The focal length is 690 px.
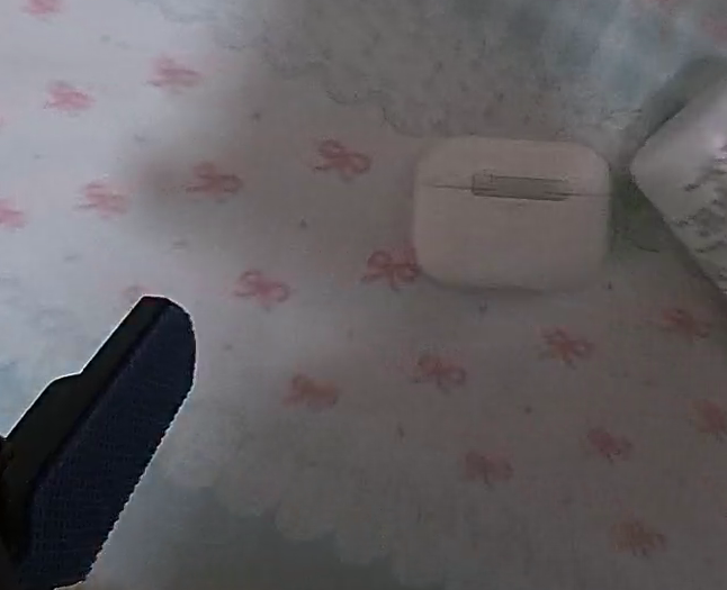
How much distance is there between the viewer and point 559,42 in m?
0.168

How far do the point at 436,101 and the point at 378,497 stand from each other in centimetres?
11.3

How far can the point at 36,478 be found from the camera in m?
0.077

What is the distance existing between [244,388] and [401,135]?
8.3 cm

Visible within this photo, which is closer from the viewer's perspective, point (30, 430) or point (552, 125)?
point (30, 430)

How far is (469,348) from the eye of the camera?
186mm

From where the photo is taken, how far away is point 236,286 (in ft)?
0.619

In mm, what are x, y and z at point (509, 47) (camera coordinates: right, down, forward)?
(38, -64, 170)

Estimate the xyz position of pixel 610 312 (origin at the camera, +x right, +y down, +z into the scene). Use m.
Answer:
(0.066, 0.007, 0.181)

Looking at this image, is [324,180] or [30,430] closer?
[30,430]

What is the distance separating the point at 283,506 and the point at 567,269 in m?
0.109

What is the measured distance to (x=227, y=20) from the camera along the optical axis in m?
0.176

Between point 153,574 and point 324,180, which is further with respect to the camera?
point 153,574

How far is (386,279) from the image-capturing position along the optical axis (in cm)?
18.4

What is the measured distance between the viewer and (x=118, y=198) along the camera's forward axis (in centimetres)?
18.8

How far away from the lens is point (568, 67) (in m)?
0.169

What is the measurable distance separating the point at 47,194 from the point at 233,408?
8.1 cm
